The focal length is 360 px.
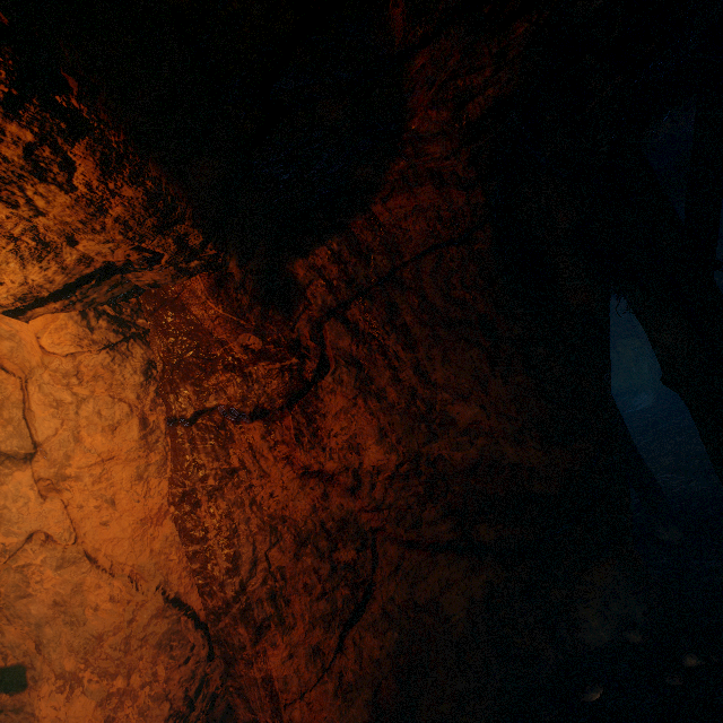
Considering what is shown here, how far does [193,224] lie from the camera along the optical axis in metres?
2.06

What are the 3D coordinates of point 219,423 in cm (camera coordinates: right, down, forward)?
(-118, 51, 302)

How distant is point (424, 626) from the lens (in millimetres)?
3074

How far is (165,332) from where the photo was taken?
3.00m

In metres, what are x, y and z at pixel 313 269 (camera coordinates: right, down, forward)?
(-0.41, -0.78, 3.08)

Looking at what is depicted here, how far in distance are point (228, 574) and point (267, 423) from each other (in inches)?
48.0

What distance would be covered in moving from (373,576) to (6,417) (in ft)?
11.2

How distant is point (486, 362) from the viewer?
309 centimetres

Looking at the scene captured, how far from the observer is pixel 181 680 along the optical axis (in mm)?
2812

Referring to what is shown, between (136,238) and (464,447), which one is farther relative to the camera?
(464,447)

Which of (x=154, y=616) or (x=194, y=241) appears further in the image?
(x=154, y=616)

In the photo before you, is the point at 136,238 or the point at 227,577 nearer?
the point at 136,238

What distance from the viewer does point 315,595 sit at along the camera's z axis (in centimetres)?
294

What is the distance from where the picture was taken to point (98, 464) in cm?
302

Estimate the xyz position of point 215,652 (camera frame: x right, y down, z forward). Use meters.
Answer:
(-1.19, 2.36, 2.93)

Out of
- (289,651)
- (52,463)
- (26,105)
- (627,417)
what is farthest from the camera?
(627,417)

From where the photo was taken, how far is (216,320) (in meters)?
2.79

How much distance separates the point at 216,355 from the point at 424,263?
191 centimetres

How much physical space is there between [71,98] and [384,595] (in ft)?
11.9

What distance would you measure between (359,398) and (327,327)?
0.68 meters

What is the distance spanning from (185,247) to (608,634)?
4898 mm

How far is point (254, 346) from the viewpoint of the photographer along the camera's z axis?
2.95 meters

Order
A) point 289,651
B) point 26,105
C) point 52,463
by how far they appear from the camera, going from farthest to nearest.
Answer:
point 52,463, point 289,651, point 26,105
